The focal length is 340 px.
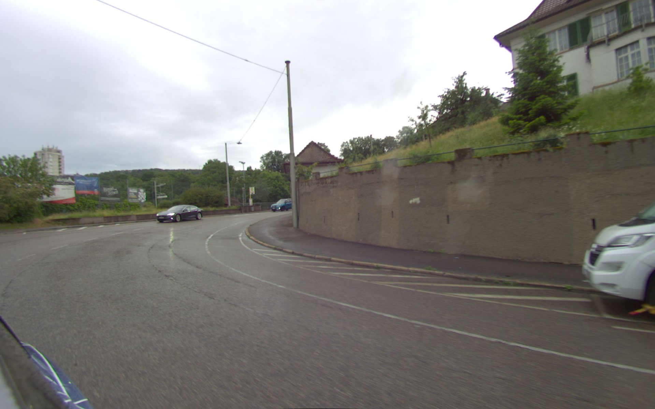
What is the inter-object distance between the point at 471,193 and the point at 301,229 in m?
11.8

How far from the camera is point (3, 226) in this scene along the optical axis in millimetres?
22220

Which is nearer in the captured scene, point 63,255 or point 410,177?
point 410,177

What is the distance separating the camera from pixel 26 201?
2402cm

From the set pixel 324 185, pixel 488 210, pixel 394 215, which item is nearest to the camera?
pixel 488 210

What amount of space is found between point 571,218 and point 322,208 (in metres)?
10.7

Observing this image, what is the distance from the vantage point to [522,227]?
9.75 m

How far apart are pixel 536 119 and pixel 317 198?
1028 cm

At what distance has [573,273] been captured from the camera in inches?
331

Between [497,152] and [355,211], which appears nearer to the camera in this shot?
[497,152]

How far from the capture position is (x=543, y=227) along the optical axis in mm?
9420

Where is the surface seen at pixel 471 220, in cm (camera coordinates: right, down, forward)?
(470, 53, 1073)

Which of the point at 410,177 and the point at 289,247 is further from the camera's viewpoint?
the point at 289,247

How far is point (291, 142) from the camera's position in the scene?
21621 mm

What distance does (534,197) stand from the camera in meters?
9.65

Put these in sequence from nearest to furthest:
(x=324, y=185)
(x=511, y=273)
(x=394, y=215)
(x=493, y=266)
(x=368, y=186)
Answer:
(x=511, y=273)
(x=493, y=266)
(x=394, y=215)
(x=368, y=186)
(x=324, y=185)

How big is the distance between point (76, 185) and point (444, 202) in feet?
138

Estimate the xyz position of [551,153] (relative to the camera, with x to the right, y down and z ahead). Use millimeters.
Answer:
(6327, -1338, 9382)

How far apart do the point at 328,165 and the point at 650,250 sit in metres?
20.3

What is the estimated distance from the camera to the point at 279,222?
30.8m

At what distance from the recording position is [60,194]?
3673 centimetres

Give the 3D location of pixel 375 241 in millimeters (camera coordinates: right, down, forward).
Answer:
(2122, 1478, 13571)

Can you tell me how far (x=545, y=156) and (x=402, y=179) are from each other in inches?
182
